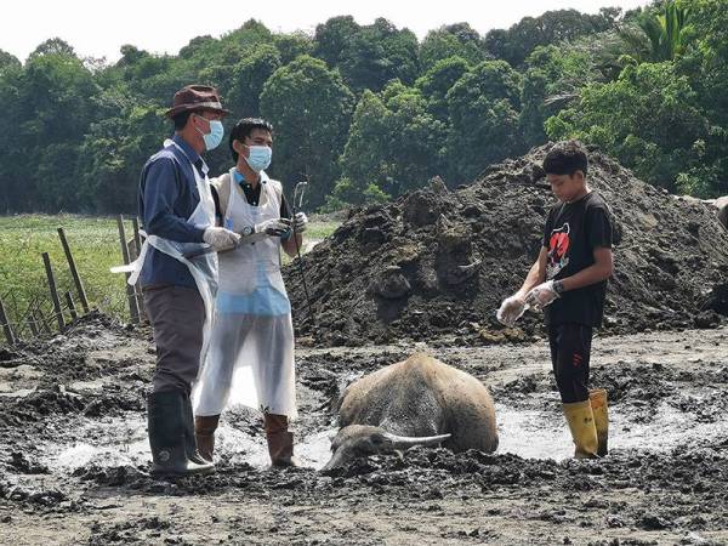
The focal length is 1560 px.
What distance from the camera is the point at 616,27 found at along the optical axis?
52.0 metres

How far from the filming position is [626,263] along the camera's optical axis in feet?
70.9

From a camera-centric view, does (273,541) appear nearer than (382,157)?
Yes

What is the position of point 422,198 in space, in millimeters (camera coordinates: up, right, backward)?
(1046, 825, -21938)

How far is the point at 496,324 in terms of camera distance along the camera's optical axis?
779 inches

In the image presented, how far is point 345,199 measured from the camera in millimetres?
76062

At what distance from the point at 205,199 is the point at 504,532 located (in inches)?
132

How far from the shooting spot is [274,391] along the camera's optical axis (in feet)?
33.3

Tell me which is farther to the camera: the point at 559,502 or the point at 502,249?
the point at 502,249

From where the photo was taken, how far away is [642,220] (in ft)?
77.5

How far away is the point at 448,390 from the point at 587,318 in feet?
6.00

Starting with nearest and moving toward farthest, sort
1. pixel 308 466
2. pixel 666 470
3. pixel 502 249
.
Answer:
pixel 666 470, pixel 308 466, pixel 502 249

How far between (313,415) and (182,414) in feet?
13.9

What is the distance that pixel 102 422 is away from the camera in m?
12.6

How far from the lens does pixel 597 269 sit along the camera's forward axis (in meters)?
9.45

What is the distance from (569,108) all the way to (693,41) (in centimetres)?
818

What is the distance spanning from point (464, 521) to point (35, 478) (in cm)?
332

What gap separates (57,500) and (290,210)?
114 inches

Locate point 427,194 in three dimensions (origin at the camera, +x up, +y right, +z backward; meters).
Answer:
(1.10, 0.90, -22.08)

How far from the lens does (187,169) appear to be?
9.62 m

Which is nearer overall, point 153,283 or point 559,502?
point 559,502

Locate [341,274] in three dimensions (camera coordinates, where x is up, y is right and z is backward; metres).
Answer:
(-0.03, -0.31, -21.67)

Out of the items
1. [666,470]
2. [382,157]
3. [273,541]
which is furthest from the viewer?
[382,157]
